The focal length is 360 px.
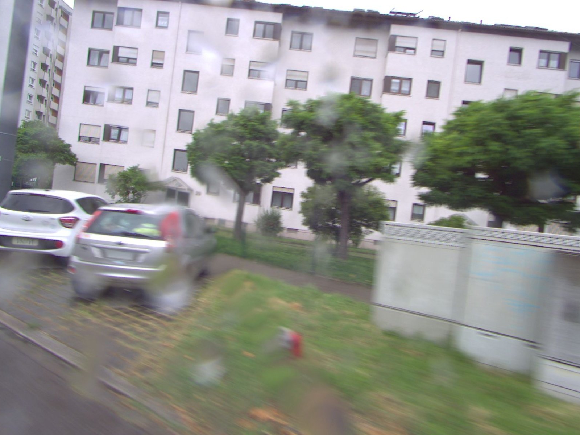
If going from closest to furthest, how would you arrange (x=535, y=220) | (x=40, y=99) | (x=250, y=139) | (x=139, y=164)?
(x=535, y=220) → (x=250, y=139) → (x=139, y=164) → (x=40, y=99)

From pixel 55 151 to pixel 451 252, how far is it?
27.3m

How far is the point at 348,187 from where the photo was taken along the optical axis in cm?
953

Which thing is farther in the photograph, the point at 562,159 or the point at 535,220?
the point at 535,220

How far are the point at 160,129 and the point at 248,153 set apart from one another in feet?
52.1

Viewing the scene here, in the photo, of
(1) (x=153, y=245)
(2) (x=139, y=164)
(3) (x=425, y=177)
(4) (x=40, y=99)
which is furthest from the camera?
(4) (x=40, y=99)

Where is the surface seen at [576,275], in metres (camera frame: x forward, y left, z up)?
(3.55, -2.91, -0.57)

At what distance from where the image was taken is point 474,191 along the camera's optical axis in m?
8.37

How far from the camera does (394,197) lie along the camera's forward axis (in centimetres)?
2456

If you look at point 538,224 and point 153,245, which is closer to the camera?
point 153,245

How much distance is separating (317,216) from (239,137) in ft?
13.4

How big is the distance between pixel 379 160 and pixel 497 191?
2960 mm

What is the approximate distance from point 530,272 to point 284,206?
74.3 ft

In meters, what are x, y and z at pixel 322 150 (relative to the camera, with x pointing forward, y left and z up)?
(9.45, -0.84, 1.70)

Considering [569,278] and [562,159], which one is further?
[562,159]

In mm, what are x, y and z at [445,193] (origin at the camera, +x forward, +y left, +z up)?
(9505, -4164, 622)

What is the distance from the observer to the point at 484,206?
8.57 m

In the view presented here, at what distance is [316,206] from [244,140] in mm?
3532

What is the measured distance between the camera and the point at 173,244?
5382 millimetres

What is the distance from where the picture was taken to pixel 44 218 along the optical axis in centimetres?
699

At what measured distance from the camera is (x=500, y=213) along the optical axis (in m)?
8.68

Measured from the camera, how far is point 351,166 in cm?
922

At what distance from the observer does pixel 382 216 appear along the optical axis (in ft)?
44.2
